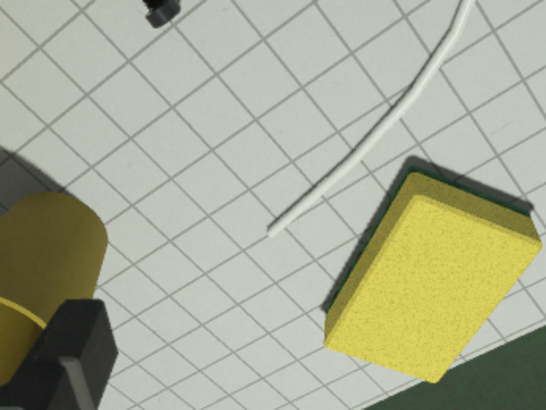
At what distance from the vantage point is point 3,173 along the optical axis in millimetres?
356

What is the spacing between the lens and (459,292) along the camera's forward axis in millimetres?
332

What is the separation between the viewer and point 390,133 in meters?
0.320

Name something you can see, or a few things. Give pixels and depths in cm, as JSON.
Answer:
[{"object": "sponge", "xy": [429, 276], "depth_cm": 32.8}, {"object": "cup", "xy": [7, 269], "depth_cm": 29.2}]

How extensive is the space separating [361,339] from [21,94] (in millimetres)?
215

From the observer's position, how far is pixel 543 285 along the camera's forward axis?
14.29 inches

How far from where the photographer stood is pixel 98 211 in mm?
364

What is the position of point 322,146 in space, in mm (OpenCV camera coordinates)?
(25, -30, 328)

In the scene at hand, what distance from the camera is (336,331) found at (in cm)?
35.5

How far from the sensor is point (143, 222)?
1.198 feet

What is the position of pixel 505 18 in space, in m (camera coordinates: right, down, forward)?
(0.104, -0.084, 0.284)

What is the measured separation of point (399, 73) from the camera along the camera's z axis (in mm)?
303
